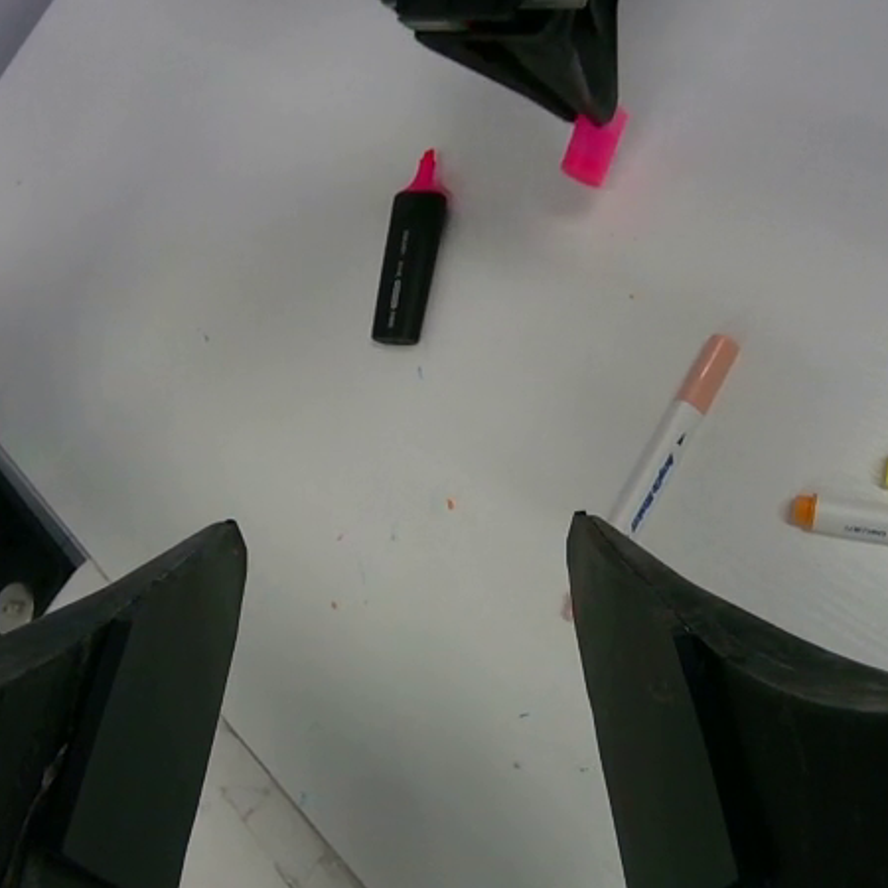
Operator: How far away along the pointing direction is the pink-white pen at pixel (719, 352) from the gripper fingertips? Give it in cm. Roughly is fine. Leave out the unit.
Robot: 13
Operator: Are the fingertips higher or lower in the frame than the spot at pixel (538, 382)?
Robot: lower
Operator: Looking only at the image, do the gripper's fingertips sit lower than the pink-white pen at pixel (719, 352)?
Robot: yes
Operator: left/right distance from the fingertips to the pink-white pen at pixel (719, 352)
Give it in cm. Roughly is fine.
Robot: right by 12
